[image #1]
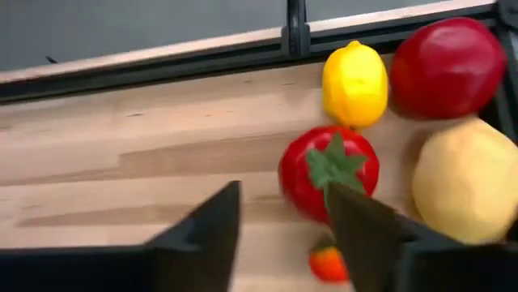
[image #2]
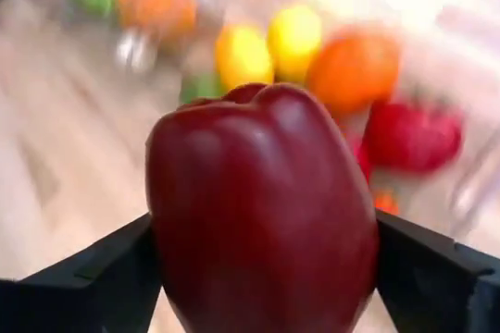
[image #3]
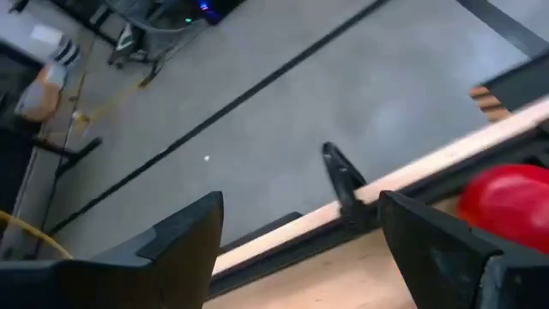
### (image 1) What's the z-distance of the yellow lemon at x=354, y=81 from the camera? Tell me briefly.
Maybe 18.7 centimetres.

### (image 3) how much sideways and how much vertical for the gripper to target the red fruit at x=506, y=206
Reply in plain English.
Needs 13.3 centimetres right and 3.6 centimetres down to point at the red fruit at x=506, y=206.

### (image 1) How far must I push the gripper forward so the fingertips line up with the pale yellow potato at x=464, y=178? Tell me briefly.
About 4.3 centimetres, forward only.

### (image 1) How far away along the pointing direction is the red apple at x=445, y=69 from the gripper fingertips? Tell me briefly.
Close to 8.1 centimetres.

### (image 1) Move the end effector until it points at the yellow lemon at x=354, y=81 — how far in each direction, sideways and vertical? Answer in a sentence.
Move 5.4 centimetres right and 3.4 centimetres up.

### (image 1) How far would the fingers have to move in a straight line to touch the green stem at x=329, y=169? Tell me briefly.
About 5.9 centimetres straight-line.

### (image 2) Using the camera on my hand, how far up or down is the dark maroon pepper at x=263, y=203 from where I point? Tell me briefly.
Estimate: 2.7 centimetres up.

